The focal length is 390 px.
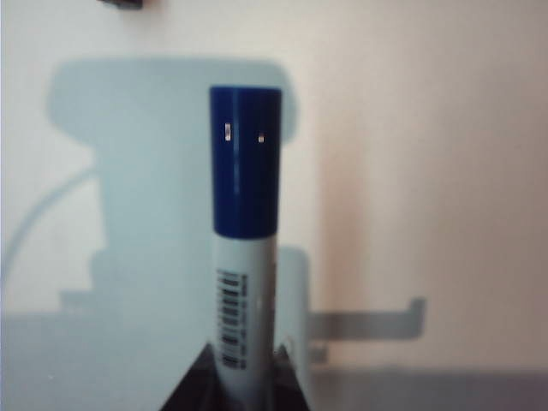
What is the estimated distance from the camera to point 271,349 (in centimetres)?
8.7

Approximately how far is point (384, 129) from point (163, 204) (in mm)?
87

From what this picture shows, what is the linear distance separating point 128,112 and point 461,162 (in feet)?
0.40

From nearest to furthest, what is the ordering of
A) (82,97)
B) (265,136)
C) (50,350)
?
1. (265,136)
2. (82,97)
3. (50,350)

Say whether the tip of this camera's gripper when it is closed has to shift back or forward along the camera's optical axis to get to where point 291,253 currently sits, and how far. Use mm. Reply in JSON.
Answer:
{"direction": "forward", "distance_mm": 61}

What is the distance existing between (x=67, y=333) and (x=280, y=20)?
0.15m

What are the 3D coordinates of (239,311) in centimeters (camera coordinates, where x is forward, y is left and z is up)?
(8.0, 0.9, -2.2)

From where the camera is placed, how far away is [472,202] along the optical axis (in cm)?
15.1

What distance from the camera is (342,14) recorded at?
0.13 meters

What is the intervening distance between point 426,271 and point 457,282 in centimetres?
1.4

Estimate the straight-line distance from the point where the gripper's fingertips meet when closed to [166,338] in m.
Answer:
0.08

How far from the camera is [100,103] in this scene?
5.39 inches

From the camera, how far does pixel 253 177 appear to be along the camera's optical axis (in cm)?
7.5

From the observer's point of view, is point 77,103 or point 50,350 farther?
point 50,350

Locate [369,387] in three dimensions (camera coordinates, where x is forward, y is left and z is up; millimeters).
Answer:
(176, -40, -81)

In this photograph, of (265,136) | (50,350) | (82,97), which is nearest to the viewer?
(265,136)

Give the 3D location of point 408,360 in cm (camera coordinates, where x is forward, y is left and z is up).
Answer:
(17.2, -5.6, -6.8)

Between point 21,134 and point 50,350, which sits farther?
point 50,350

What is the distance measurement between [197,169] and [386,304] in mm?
95

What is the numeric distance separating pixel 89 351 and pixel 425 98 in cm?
16.9

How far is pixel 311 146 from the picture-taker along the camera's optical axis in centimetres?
14.3

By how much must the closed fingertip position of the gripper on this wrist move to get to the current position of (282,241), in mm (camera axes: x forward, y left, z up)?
(59, -10, 24)

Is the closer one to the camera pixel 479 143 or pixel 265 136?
pixel 265 136

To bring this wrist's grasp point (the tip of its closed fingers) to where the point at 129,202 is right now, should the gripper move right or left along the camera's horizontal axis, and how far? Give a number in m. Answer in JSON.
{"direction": "left", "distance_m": 0.048}

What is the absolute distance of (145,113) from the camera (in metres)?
0.14

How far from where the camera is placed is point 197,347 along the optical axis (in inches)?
6.59

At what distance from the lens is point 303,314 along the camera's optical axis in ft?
0.54
